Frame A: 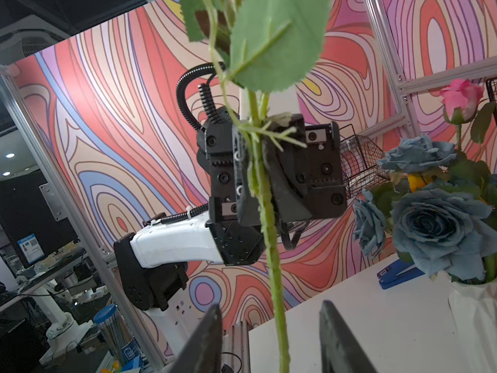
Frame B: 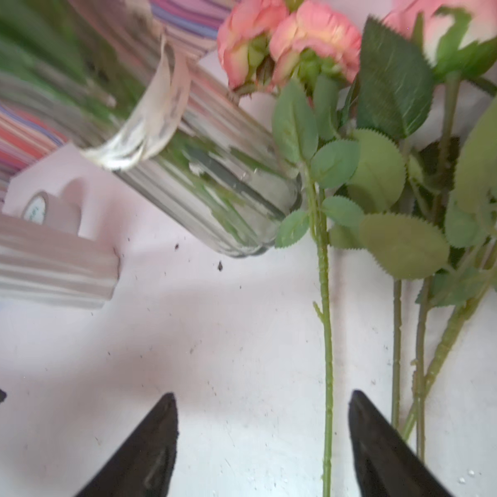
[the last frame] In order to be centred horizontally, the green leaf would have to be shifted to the left.
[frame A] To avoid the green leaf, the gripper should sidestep left.
